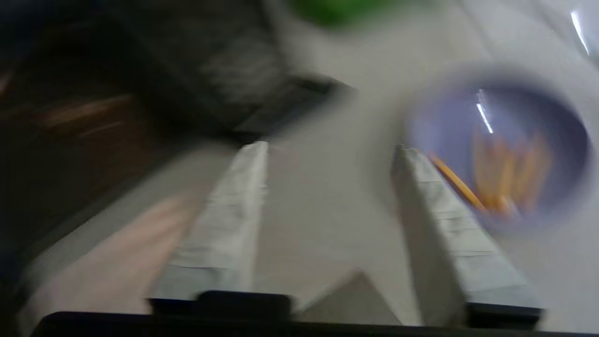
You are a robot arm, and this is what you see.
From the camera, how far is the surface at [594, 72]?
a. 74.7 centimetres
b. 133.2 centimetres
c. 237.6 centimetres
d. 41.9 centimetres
d.
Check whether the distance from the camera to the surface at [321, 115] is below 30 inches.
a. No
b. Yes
b.
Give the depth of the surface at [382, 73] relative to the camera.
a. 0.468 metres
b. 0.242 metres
a.
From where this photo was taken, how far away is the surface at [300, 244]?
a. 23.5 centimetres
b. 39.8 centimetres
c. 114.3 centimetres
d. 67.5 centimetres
b.
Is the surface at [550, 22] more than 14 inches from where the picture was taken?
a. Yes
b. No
a.
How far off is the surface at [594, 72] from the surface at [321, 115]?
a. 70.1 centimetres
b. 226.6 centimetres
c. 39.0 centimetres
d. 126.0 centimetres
c.
